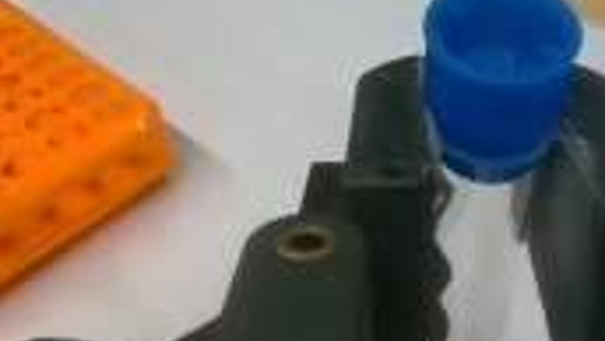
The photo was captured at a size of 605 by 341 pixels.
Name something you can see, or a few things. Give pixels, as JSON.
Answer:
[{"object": "clear test tube", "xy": [469, 272]}]

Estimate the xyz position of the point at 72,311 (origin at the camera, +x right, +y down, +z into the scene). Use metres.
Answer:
(-0.096, 0.059, 0.350)

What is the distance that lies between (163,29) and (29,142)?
170mm

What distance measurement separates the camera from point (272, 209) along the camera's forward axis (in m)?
0.372

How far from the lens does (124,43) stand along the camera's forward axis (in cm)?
50.4

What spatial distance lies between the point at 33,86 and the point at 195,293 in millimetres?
138

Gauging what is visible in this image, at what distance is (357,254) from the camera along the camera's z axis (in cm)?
7.0

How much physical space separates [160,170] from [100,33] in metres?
0.175

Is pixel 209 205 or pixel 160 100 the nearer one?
pixel 209 205

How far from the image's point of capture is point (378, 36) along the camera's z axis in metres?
0.463

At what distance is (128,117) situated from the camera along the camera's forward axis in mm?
361

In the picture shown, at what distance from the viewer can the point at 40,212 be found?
345mm

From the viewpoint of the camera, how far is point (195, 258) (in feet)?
1.178

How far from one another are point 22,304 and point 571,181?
319 millimetres

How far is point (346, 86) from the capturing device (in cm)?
43.2

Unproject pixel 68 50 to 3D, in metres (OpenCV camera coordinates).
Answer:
(-0.120, -0.063, 0.412)
